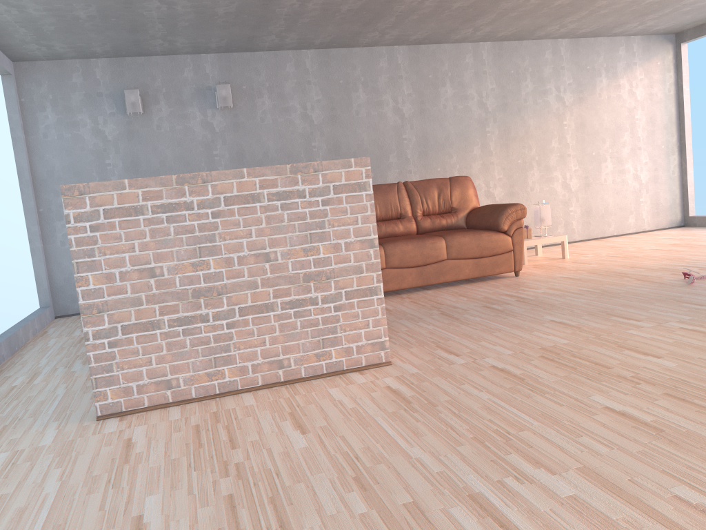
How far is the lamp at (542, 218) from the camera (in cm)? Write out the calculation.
Endpoints: (544, 201), (546, 235)
Real size ≈ 36.1 cm
Size in pixels = √((546 − 544)² + (235 − 201)²) = 34 px
Focal length ≈ 610 px
Depth = focal length × real size / size in pixels = 610 × 36.1 / 34 = 647.7 cm
